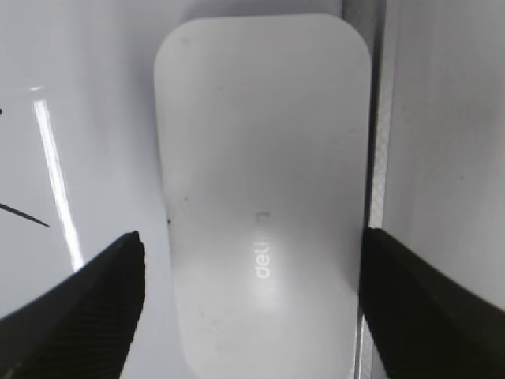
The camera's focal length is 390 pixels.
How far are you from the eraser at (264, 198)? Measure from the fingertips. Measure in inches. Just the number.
0.8

